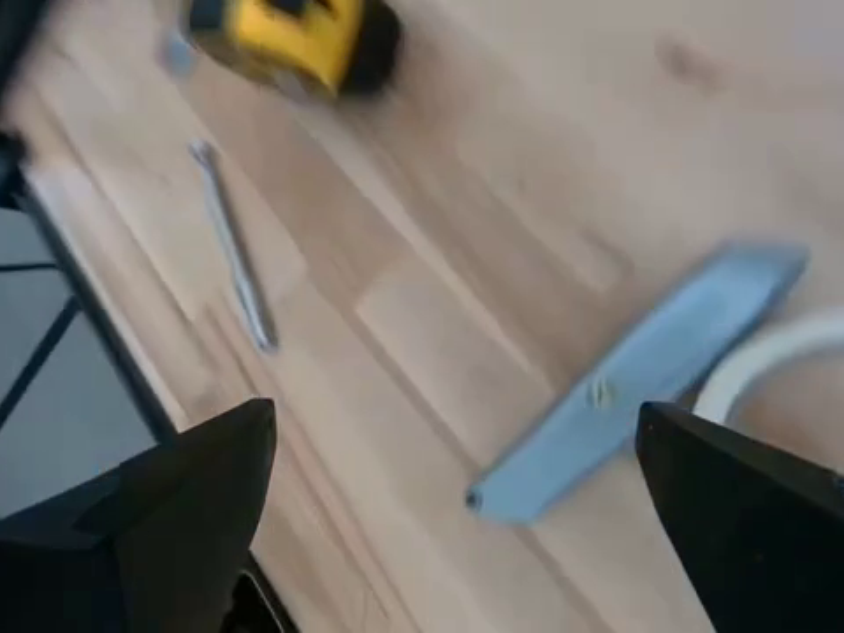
Relative to the end effector, the grey knife near (639,385) falls on the right.
The remaining forward travel before the fingers are even with the grey knife near (639,385) is 0.09m.
